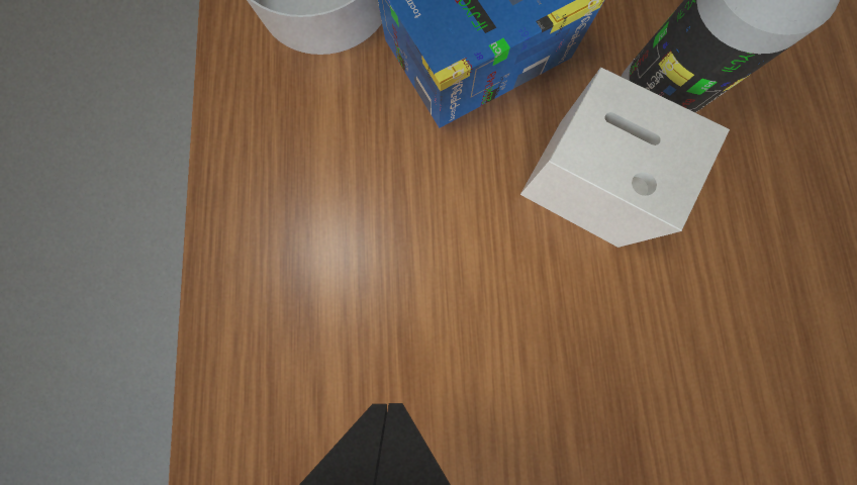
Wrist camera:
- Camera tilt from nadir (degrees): 9°
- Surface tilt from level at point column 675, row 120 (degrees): 0°
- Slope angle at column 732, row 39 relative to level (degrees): 90°
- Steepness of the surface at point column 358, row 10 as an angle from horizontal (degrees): 87°
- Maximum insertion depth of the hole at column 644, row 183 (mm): 8 mm
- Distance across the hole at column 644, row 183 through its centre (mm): 14 mm
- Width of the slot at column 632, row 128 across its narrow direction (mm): 7 mm
